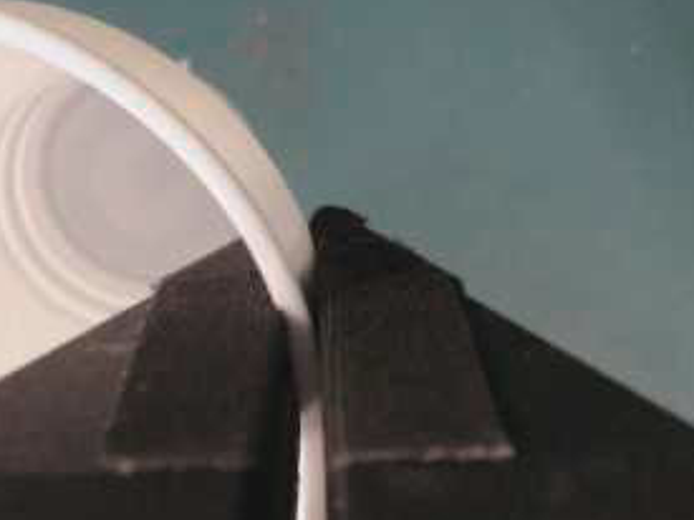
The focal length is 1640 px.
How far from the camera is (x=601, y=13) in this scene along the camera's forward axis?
0.837 feet

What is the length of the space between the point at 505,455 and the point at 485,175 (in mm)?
176

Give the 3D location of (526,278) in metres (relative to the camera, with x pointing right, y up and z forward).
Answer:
(0.030, -0.003, 0.272)

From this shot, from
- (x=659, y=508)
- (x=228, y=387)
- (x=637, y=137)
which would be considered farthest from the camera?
(x=637, y=137)

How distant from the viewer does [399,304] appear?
122 mm

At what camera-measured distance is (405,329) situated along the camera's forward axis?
11.6 cm

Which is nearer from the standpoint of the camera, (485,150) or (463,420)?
(463,420)

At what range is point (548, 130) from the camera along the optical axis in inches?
10.34

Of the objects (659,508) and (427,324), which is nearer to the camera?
(659,508)

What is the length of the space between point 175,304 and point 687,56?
153 millimetres

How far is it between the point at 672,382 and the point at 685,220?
1.13 inches

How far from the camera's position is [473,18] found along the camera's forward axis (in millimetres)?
258

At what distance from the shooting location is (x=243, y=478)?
9.6cm

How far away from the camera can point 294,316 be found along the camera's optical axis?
12.5cm

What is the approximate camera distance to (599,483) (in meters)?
0.09

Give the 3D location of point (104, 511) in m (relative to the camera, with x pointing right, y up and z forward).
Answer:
(-0.013, -0.013, 0.086)

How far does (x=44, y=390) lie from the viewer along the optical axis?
0.10 meters

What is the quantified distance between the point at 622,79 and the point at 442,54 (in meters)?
0.03

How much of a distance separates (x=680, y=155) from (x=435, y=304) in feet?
0.49

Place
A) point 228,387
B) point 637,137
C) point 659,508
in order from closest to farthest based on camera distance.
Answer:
point 659,508
point 228,387
point 637,137

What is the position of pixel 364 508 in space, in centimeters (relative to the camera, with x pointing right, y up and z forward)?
(0.1, -1.4, 9.2)

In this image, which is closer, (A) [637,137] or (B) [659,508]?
(B) [659,508]
